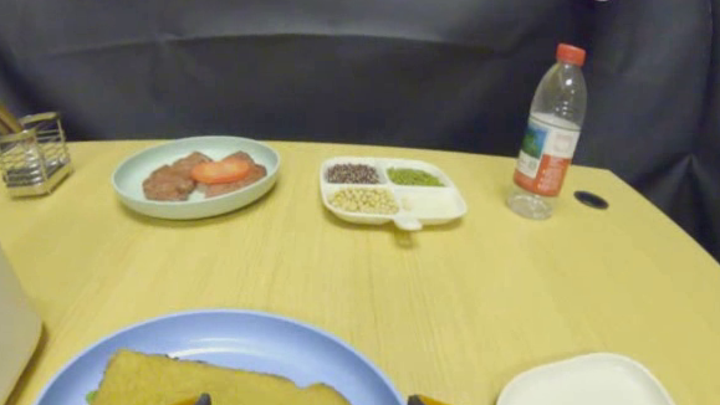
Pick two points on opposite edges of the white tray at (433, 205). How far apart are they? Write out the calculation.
Physical span ≈ 16.5 cm
Edges: (320, 191), (462, 196)
Apparent span = √((462 − 320)² + (196 − 191)²) = 142 px
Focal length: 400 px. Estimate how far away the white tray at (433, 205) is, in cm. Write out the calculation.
Distance from the camera = focal length × physical span ÷ apparent span = 400 × 16.5 ÷ 142 = 46.5 cm
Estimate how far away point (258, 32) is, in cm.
62.1
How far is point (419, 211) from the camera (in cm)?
41.2
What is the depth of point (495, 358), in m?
0.251
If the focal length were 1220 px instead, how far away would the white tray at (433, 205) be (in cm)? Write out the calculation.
Distance from the camera = focal length × physical span ÷ apparent span = 1220 × 16.5 ÷ 142 = 141.8 cm
